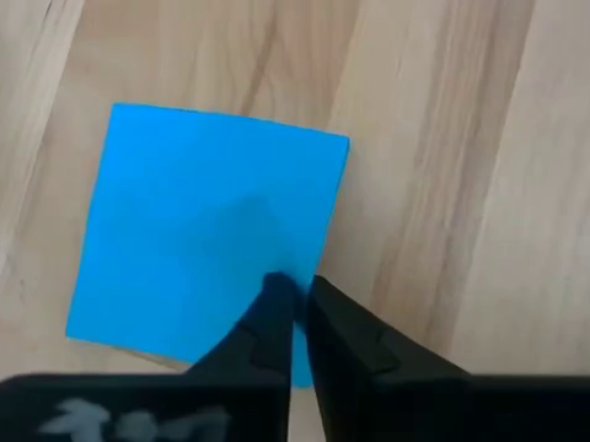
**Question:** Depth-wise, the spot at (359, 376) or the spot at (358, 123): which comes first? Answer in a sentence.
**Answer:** Of the two, the spot at (359, 376) and the spot at (358, 123), the one nearest the camera is the spot at (359, 376).

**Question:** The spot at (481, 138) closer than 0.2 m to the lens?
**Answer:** yes

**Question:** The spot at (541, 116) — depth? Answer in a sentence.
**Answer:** The z-distance from the camera to the spot at (541, 116) is 0.105 m.

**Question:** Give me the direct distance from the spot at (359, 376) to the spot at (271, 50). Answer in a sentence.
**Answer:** In the real scene, the spot at (359, 376) and the spot at (271, 50) are separated by 0.089 m, point to point.

